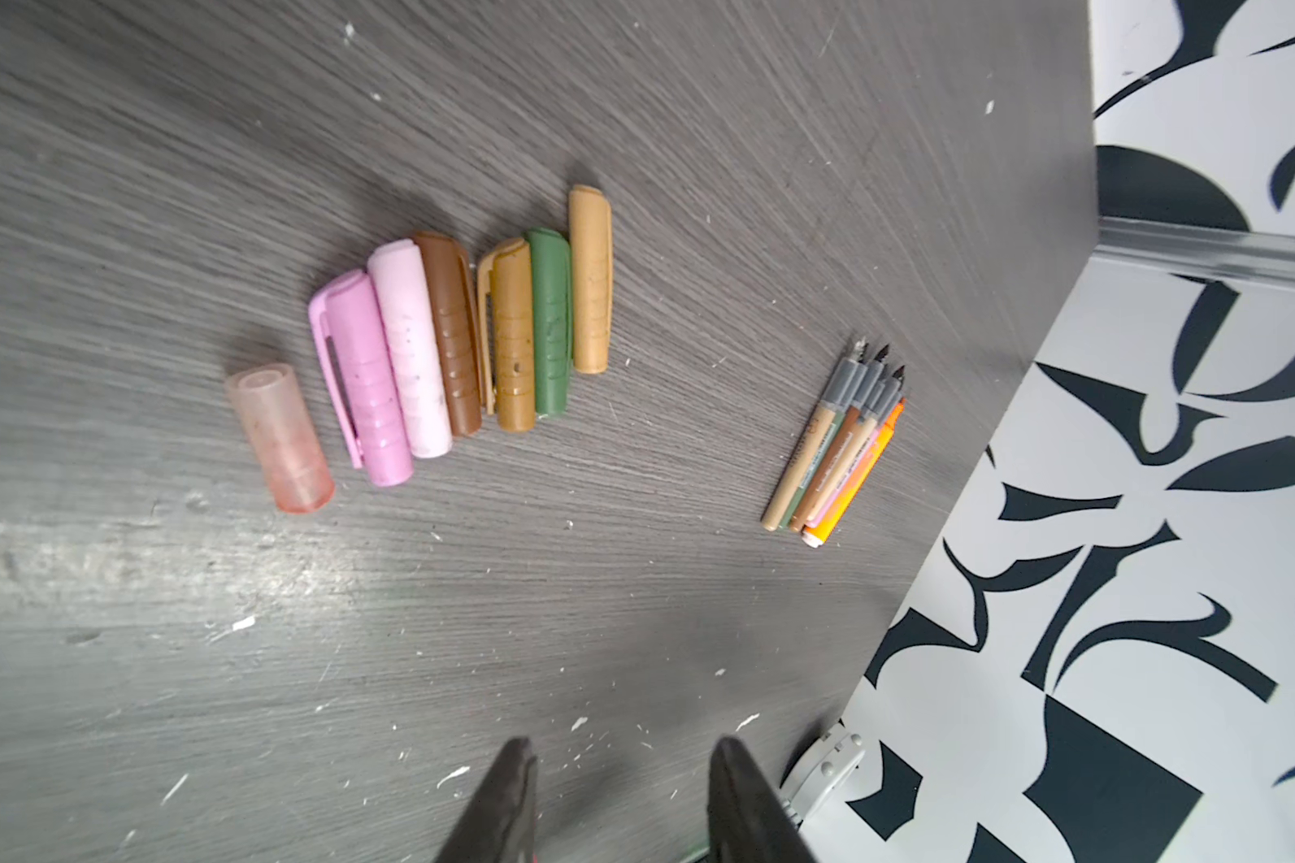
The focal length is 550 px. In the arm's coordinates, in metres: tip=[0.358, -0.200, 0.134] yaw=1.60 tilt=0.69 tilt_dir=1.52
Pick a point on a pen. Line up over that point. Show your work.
Pen: at (840, 388)
Where the gripper would land: (369, 479)
Error right in the image ≈ 0.272 m
Error up in the image ≈ -0.038 m, after correcting for the viewing angle (in raw pixels, the point is above the landing spot)
Image right, in the arm's axes = (cos(yaw), sin(yaw)) = (cos(1.60), sin(1.60)) = (-0.029, 1.000)
Image up, in the arm's axes = (-sin(yaw), cos(yaw)) = (-1.000, -0.029)
Move = error right × image right + error up × image up = 0.272 × (-0.029, 1.000) + (-0.038) × (-1.000, -0.029) = (0.030, 0.273) m
Target = tip + move = (0.358, -0.200) + (0.030, 0.273) = (0.388, 0.073) m
Length of the move = √(0.030² + 0.273²) = 0.275 m
Already lined up (within 0.02 m)? 0.275 ≥ 0.02, so no
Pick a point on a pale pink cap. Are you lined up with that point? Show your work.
Pale pink cap: at (266, 394)
Where the gripper would land: (369, 479)
Error right in the image ≈ -0.022 m
Error up in the image ≈ 0.038 m
Image right, in the arm's axes = (cos(yaw), sin(yaw)) = (cos(1.60), sin(1.60)) = (-0.029, 1.000)
Image up, in the arm's axes = (-sin(yaw), cos(yaw)) = (-1.000, -0.029)
Move = error right × image right + error up × image up = -0.022 × (-0.029, 1.000) + 0.038 × (-1.000, -0.029) = (-0.037, -0.023) m
Target = tip + move = (0.358, -0.200) + (-0.037, -0.023) = (0.321, -0.223) m
Length of the move = √((-0.037)² + (-0.023)²) = 0.044 m
Lined up (within 0.02 m)? 0.044 ≥ 0.02, so no
